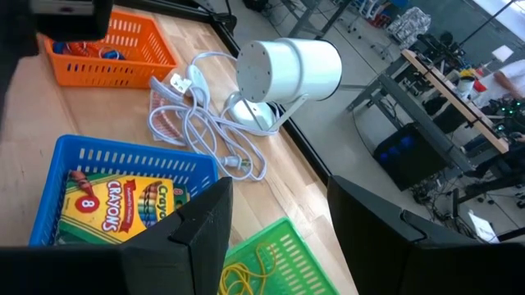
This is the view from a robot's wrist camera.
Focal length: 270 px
What is the two-direction offset between the gripper axis and the green basket at pixel (267, 258), in inches?
0.2 to the left / 7.6 down
What is the two-direction offset between the gripper axis and the blue basket at pixel (124, 192), in inches?
5.7 to the left / 3.0 down
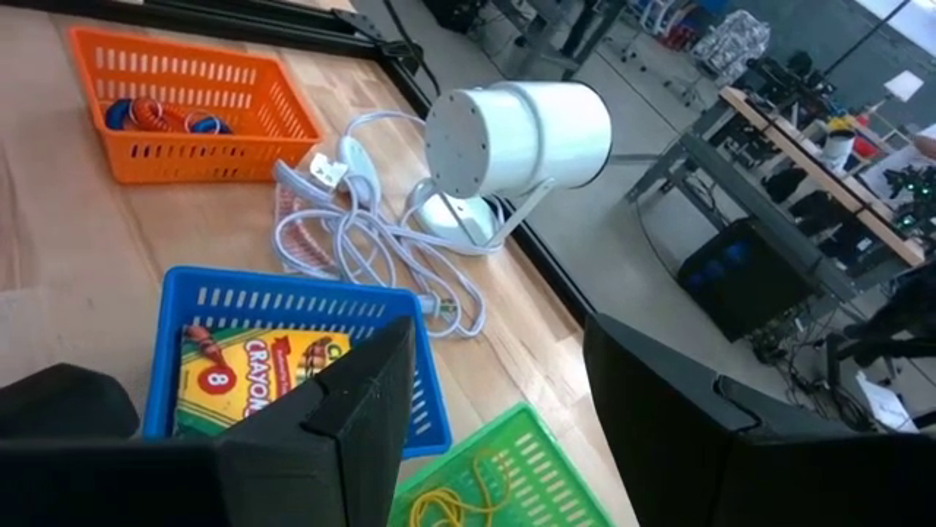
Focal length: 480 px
What is the two-direction offset between the gripper axis and the yellow-green crayon box at pixel (252, 375), in inches?
5.1 to the left / 3.8 down
